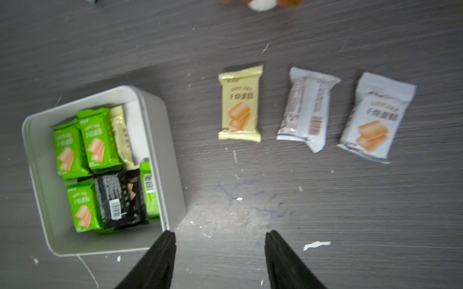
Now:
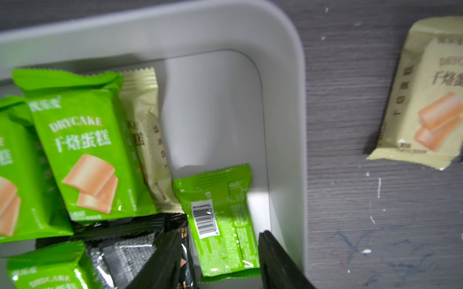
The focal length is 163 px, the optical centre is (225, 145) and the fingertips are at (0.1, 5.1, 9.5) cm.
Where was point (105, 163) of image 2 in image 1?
[100, 141]
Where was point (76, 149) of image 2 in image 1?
[92, 136]
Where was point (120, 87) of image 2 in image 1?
[107, 113]
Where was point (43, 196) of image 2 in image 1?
[81, 156]
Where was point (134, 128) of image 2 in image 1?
[113, 129]
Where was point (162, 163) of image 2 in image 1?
[124, 144]
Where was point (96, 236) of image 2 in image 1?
[97, 172]
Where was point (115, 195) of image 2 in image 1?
[103, 154]
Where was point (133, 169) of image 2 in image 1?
[110, 143]
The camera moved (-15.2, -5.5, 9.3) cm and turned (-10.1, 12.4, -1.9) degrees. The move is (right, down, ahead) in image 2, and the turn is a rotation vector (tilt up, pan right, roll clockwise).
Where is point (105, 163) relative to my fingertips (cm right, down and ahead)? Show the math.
Same point in image 1: (100, 141)
Lens distortion: small
Corrected for the turn = (100, 141) rotated by (10.1, -12.4, 1.9) degrees = (28, 101)
Shift in x = 28 - 105 = -77 px
Pixels from centre = 28 - 225 = -197 px
Depth = (focal length · move right - pixels from centre · move ahead) / shift = (163 · (-15.2) - (-197) · 9.3) / (-77) = (-2477.6 - (-1832.1)) / (-77) = -645.5 / (-77) = 8.4 cm
Right of the camera = (x - centre x) · depth / focal length = (105 - 225) · 8.4 / 163 = -6.2 cm
Down from the camera = (y - centre y) · depth / focal length = (163 - 145) · 8.4 / 163 = 0.9 cm
From the fingertips = (right, down, depth) - fingertips = (-6.2, 0.9, 8.4) - (0.1, 5.1, 9.5) = (-6.3, -4.2, -1.1) cm
If I closed now, would that point be between the fingertips? no
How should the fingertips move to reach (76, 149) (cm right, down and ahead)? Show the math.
Same point in image 1: (92, 136)
Lens distortion: small
Corrected for the turn = (92, 136) rotated by (10.1, -12.4, 1.9) degrees = (14, 94)
Shift in x = 14 - 76 = -62 px
Pixels from centre = 14 - 225 = -211 px
Depth = (focal length · move right - pixels from centre · move ahead) / shift = (163 · (-15.2) - (-211) · 9.3) / (-62) = (-2477.6 - (-1962.3)) / (-62) = -515.3 / (-62) = 8.3 cm
Right of the camera = (x - centre x) · depth / focal length = (76 - 225) · 8.3 / 163 = -7.6 cm
Down from the camera = (y - centre y) · depth / focal length = (149 - 145) · 8.3 / 163 = 0.2 cm
From the fingertips = (right, down, depth) - fingertips = (-7.6, 0.2, 8.3) - (0.1, 5.1, 9.5) = (-7.7, -4.9, -1.2) cm
If I closed now, would that point be between the fingertips? no
